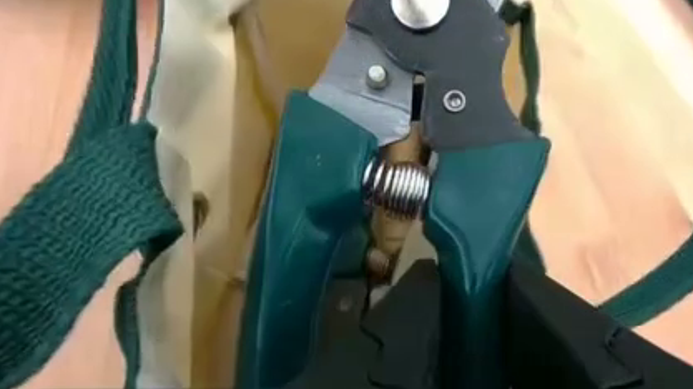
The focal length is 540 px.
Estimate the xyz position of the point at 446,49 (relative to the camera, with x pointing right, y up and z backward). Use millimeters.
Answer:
(19, 28, -102)

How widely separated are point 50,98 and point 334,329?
0.833 ft

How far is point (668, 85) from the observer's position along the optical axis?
0.335 meters

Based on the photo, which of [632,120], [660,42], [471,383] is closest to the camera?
[471,383]

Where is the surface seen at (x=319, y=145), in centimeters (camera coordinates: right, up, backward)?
(-0.5, 0.9, -10.3)

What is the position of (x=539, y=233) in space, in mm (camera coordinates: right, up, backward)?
(98, -20, -262)

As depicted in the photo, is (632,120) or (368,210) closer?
(368,210)

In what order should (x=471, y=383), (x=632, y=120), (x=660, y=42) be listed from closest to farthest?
(x=471, y=383) < (x=632, y=120) < (x=660, y=42)

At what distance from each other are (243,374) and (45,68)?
0.873 ft

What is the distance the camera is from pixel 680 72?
1.128ft

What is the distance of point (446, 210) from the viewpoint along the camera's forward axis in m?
0.094

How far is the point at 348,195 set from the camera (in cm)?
10.0

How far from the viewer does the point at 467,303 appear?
3.51 inches

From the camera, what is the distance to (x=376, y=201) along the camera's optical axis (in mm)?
102

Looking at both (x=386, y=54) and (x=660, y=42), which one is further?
(x=660, y=42)

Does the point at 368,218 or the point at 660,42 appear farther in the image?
the point at 660,42

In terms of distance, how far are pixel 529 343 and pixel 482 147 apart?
0.037m

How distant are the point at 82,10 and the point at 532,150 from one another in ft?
1.036

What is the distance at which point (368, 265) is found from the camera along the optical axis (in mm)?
103

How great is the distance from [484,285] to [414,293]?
0.013 metres

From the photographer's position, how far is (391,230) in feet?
0.344

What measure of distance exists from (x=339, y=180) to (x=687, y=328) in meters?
0.221

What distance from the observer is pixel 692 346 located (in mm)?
231
